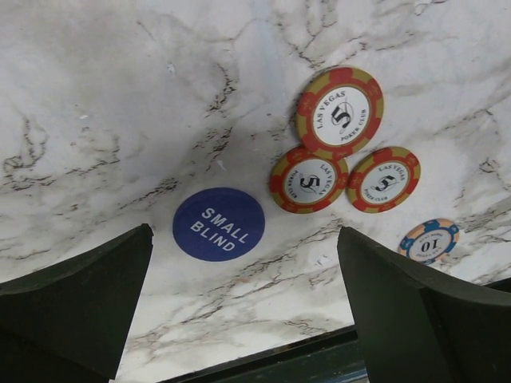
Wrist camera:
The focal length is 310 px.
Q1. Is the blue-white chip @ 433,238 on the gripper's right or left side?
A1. right

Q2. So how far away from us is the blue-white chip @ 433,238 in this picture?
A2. ~198 mm

